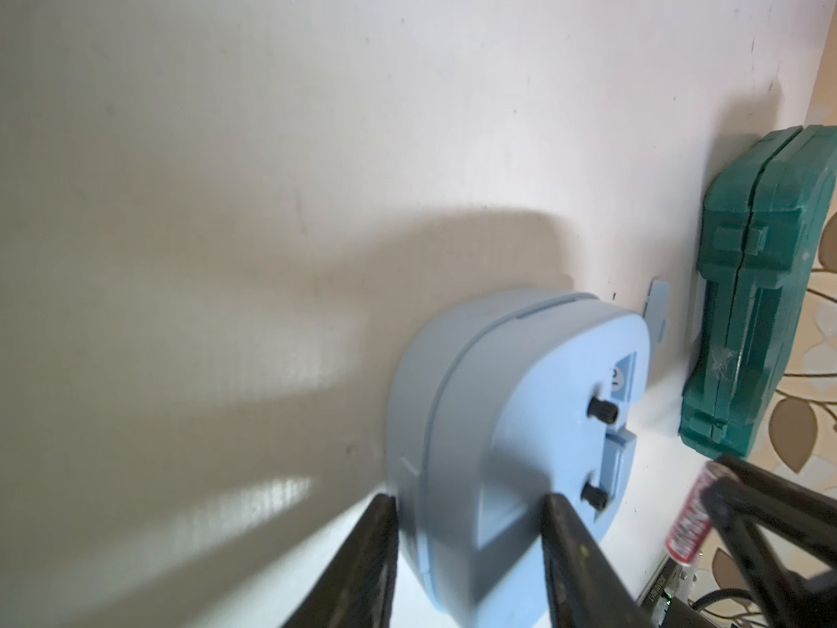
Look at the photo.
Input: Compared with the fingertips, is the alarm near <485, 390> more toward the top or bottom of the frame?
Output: top
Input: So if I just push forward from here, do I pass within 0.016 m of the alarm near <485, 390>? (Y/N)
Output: N
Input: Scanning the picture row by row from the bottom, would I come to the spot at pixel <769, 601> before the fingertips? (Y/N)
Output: Y
